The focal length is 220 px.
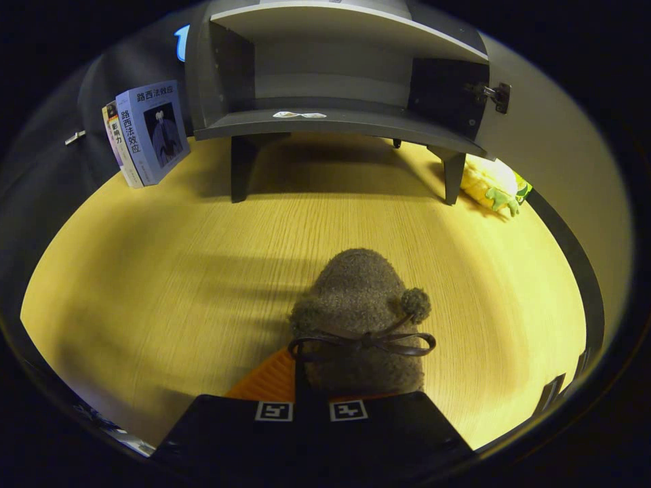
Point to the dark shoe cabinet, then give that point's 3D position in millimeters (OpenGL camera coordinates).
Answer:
(341, 122), at (17, 138, -189)

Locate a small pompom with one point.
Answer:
[416,303]

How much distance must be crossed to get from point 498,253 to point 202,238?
0.390 metres

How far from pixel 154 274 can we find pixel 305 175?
10.17 inches

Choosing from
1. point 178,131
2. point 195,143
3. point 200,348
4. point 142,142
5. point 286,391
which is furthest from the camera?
point 195,143

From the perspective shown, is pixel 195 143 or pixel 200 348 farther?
pixel 195 143

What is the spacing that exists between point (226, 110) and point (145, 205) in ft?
0.694

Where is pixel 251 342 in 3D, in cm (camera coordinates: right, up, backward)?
(-5.8, -9.0, -15.4)

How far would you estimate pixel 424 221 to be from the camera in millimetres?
274

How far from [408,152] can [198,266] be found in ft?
1.569

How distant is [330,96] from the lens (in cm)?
39.3

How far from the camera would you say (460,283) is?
0.692 ft

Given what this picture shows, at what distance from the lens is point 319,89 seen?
14.88 inches

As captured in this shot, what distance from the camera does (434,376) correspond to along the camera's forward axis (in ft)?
0.464

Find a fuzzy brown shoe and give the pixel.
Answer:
(358, 318)

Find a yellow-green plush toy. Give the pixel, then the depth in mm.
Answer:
(494, 186), 270 mm

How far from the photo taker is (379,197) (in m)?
0.300

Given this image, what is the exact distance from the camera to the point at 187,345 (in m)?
0.141

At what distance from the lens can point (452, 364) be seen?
0.488 feet

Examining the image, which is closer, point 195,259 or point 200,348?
point 200,348

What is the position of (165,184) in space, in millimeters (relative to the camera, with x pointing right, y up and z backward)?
(-285, 128, -310)
